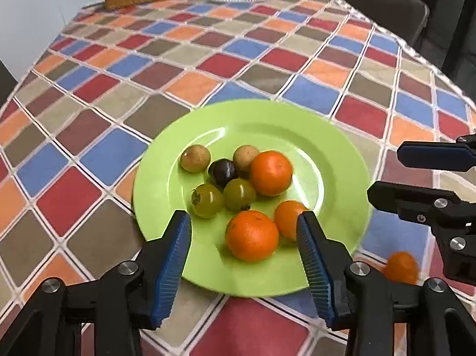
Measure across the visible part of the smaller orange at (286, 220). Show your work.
Physical span ≈ 2.8 cm
Edge pixels: (282, 234), (294, 200)
Apparent span = √((294 − 282)² + (234 − 200)²) = 36 px
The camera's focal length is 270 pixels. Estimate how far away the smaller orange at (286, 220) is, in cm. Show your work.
Distance from the camera = focal length × physical span / apparent span = 270 × 2.8 / 36 = 21.0 cm
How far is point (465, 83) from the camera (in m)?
1.074
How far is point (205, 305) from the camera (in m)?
0.181
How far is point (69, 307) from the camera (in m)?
0.060
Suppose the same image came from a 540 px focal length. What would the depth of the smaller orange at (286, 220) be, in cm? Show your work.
Distance from the camera = focal length × physical span / apparent span = 540 × 2.8 / 36 = 42.0 cm
